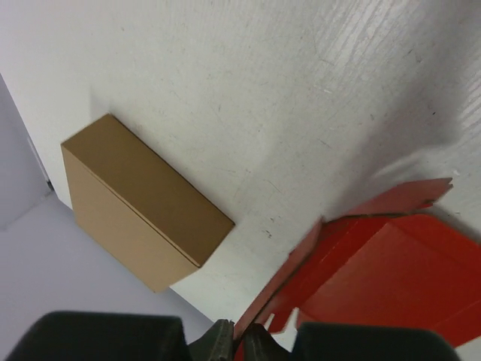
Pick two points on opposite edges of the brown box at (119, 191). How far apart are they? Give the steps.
Real size ≈ 17.5 cm
Edge pixels: (64, 142), (201, 264)
Size in pixels = √((201 − 64)² + (264 − 142)²) = 183 px
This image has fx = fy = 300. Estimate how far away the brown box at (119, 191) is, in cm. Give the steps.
Distance from the camera = focal length × real size ÷ size in pixels = 300 × 17.5 ÷ 183 = 28.7 cm
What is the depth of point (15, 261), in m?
0.666
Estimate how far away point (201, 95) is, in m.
0.224
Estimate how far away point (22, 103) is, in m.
0.490
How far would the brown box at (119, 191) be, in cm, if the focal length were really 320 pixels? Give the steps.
Distance from the camera = focal length × real size ÷ size in pixels = 320 × 17.5 ÷ 183 = 30.6 cm
